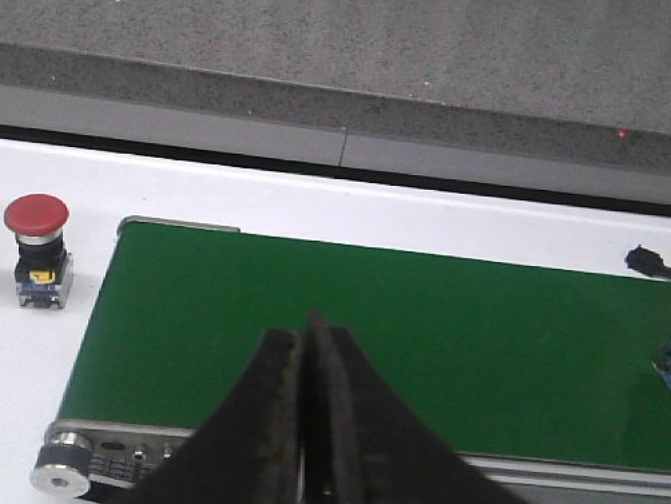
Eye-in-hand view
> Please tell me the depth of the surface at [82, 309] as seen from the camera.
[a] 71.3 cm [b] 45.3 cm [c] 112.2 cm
b
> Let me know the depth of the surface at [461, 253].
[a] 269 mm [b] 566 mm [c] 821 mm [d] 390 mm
b
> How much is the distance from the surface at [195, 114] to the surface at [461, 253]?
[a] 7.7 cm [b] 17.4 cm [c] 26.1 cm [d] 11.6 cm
c
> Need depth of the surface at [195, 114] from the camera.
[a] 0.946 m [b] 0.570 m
b
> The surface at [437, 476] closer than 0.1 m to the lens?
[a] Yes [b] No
a
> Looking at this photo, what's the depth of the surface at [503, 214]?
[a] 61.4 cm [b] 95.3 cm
a
